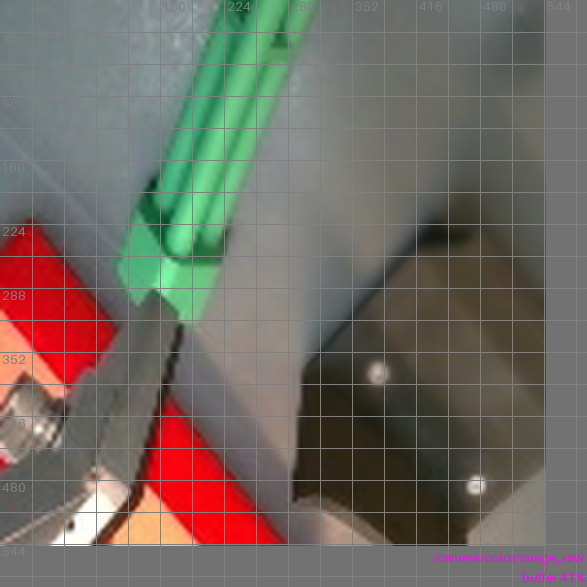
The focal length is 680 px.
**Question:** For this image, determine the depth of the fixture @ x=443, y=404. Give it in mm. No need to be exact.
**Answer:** The camera is 332 mm from the fixture @ x=443, y=404.

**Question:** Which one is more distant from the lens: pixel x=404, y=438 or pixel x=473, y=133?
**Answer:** Pixel x=404, y=438 sits farther back.

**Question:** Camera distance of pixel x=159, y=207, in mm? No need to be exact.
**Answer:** Looks like 299 mm.

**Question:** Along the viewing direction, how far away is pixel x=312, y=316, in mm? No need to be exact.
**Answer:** About 330 mm.

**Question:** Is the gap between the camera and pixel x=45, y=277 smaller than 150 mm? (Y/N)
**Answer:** N.

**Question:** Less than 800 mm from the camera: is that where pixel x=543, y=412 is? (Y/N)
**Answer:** Y.

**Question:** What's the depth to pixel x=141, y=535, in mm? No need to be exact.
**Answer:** 325 mm.

